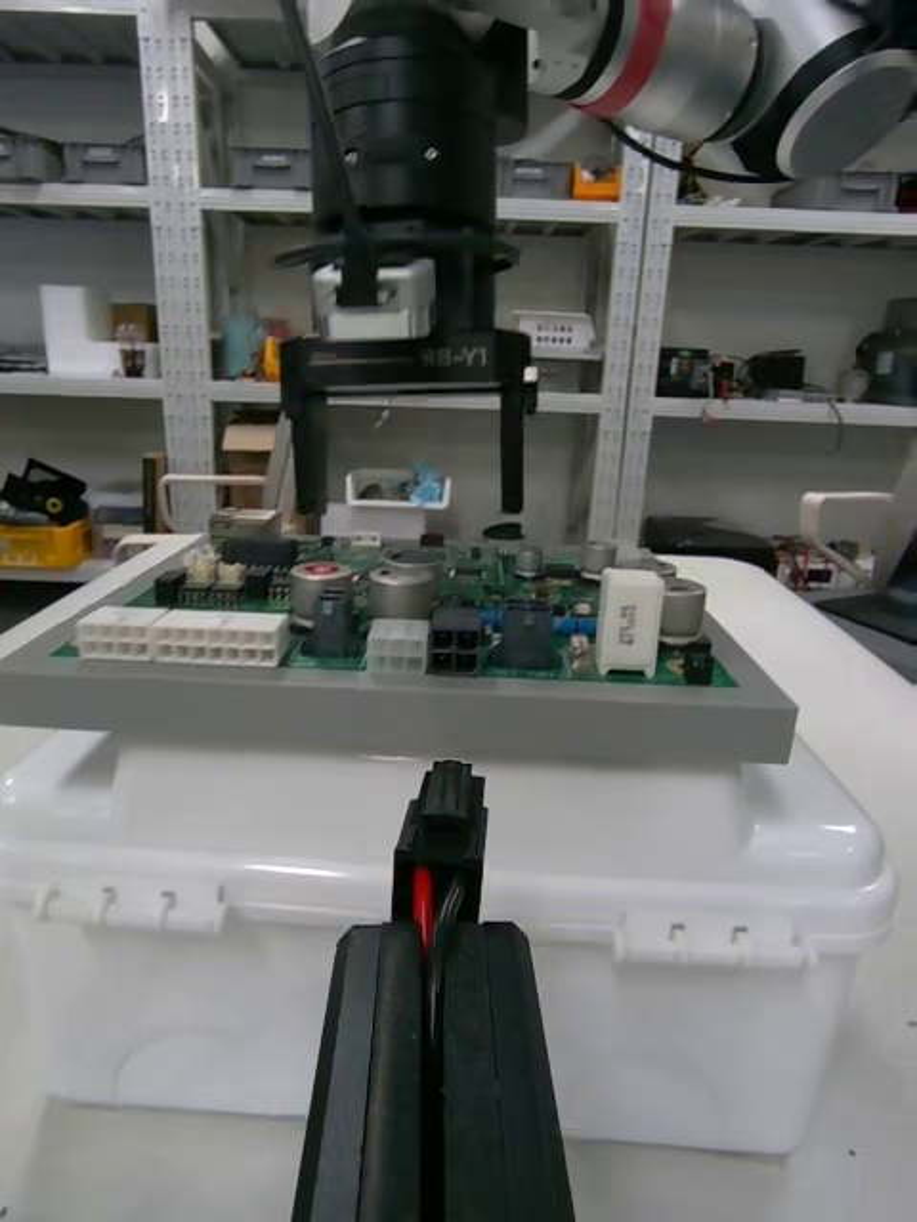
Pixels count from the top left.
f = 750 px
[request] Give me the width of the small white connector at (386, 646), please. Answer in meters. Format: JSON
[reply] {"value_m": 0.015}
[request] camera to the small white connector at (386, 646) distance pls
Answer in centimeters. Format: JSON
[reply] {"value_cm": 18.9}
